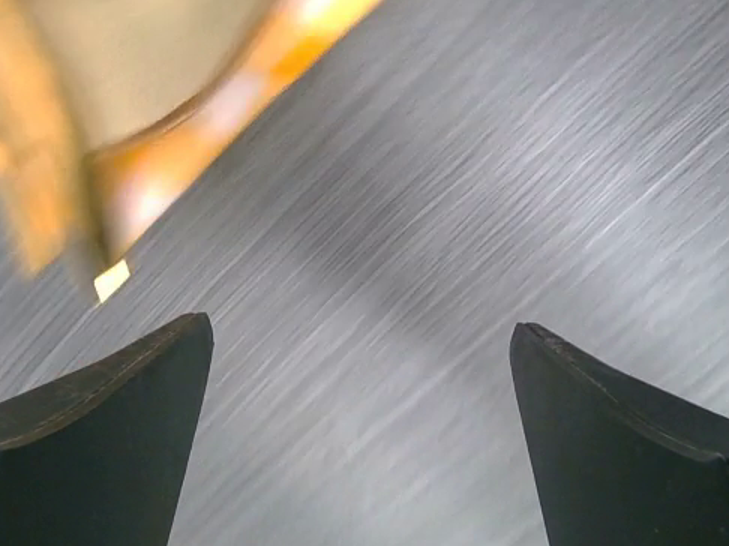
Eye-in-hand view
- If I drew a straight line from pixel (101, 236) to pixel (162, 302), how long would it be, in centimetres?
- About 4.5 cm.
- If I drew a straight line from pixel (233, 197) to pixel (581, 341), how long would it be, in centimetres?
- About 15.9 cm.
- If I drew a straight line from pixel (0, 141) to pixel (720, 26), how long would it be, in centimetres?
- About 26.4 cm.
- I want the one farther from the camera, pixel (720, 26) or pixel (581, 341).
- Pixel (581, 341).
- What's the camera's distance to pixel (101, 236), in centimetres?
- About 21.7 cm.
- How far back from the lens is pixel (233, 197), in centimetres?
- About 23.6 cm.
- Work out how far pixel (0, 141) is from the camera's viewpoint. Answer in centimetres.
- About 20.4 cm.
